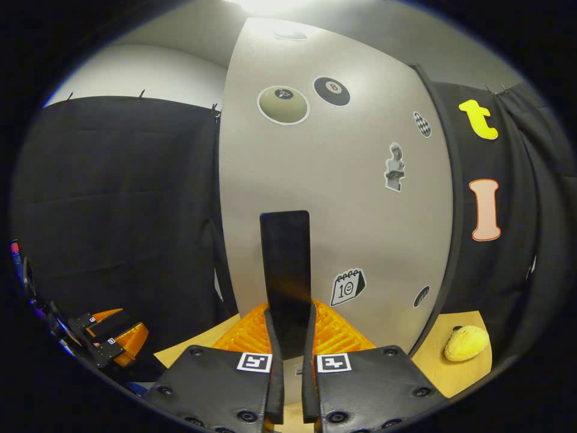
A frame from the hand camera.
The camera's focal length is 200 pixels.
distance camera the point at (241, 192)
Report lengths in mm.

The point at (241, 192) sits about 132 mm away.

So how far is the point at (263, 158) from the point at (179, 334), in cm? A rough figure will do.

93 cm or so.

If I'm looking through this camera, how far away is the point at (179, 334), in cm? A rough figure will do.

Approximately 61 cm.

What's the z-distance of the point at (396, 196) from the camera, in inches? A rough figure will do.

7 in, roughly.

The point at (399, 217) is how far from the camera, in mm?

I'd estimate 169 mm.

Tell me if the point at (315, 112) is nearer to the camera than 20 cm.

yep

